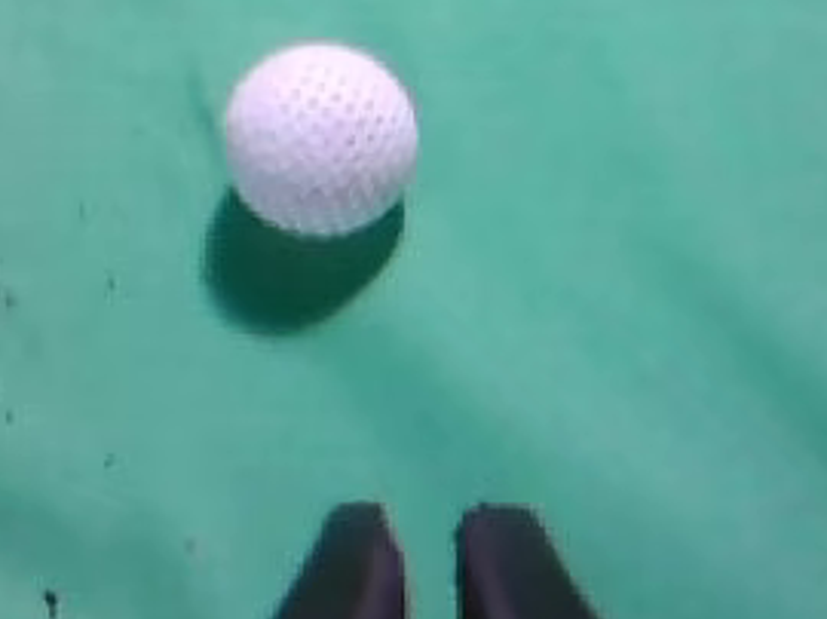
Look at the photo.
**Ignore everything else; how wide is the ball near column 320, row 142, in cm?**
3.8 centimetres.

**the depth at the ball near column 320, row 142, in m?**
0.291 metres.

